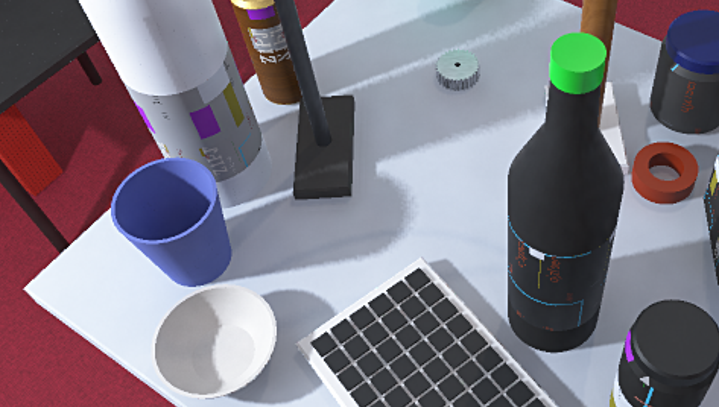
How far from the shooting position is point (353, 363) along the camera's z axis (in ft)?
2.209

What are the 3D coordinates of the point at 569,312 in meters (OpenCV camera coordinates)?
(0.156, 0.081, 0.609)

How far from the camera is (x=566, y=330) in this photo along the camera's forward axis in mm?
634

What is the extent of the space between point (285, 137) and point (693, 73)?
0.390m

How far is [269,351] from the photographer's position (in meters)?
0.671

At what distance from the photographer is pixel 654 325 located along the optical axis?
0.529 meters

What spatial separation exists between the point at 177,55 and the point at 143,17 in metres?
0.043

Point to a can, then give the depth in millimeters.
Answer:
[265,37], 786 millimeters

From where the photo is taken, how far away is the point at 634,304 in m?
0.680

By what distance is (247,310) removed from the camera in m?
0.716

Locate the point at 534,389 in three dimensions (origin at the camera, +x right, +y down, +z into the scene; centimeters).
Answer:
(13.5, 14.5, 63.7)

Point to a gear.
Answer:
(458, 70)

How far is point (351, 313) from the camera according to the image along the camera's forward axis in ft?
2.296

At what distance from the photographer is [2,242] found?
6.620 feet
